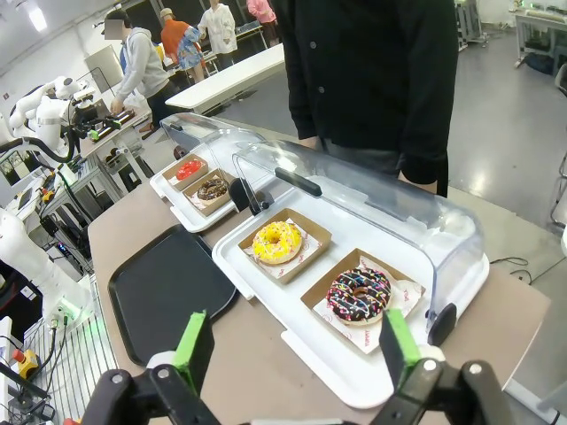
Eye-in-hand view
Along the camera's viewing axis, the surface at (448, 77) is 16.3 inches out.
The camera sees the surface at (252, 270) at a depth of 23.1 inches.
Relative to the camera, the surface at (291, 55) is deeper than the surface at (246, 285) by 3.7 inches.
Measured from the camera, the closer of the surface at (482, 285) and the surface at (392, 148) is the surface at (482, 285).
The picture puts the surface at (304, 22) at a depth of 20.5 inches.
